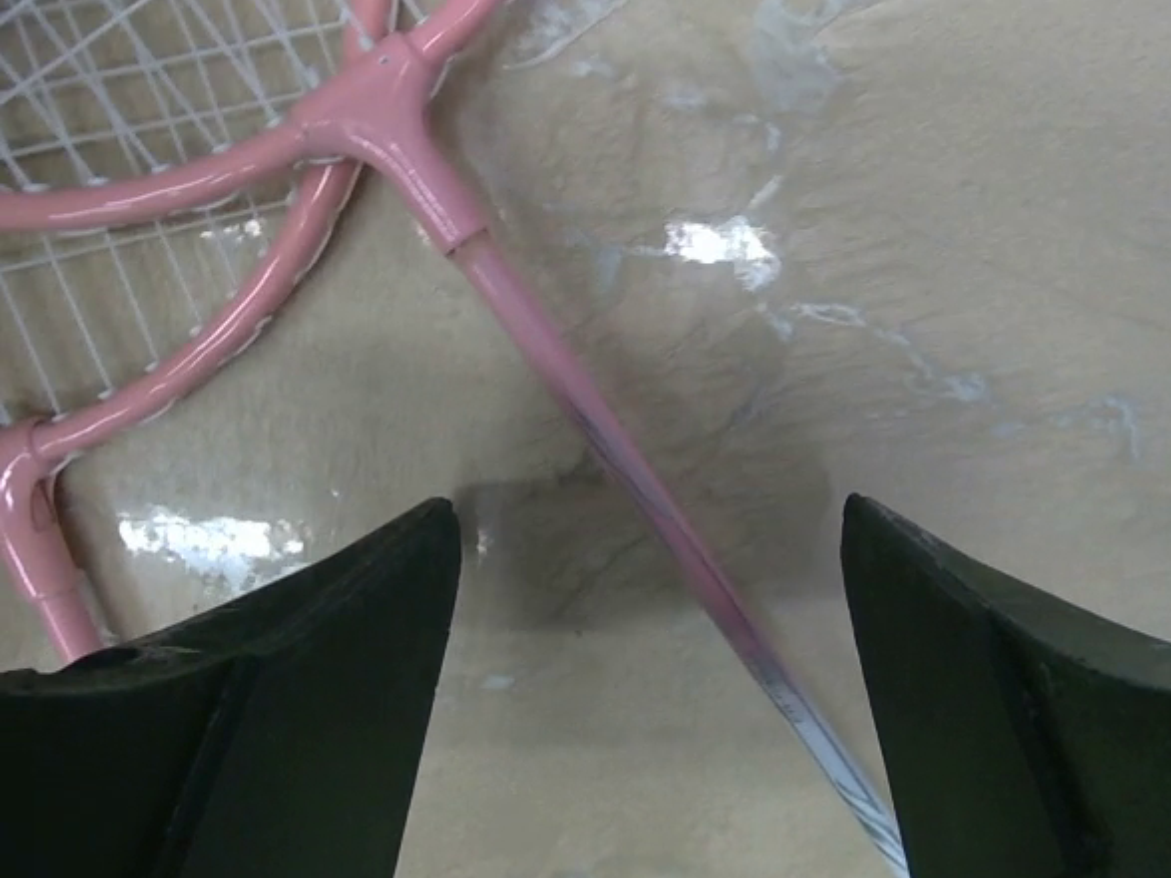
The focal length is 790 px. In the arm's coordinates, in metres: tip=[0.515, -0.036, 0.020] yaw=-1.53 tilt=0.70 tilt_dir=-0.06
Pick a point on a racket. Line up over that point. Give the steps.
Racket: at (362, 112)
Going straight down, the gripper lands at: (644, 504)
Error right in the picture: about -0.045 m
Error up in the picture: about 0.070 m
Picture right, in the arm's axes = (cos(yaw), sin(yaw)) = (cos(-1.53), sin(-1.53)) = (0.041, -0.999)
Picture up, in the arm's axes = (-sin(yaw), cos(yaw)) = (0.999, 0.041)
Move = error right * picture right + error up * picture up = -0.045 * (0.041, -0.999) + 0.070 * (0.999, 0.041) = (0.068, 0.048) m
New position = tip + move = (0.515, -0.036) + (0.068, 0.048) = (0.583, 0.012) m
Distance to move = sqrt(0.068^2 + 0.048^2) = 0.083 m
Already lined up (within 0.02 m)? 0.083 >= 0.02, so no
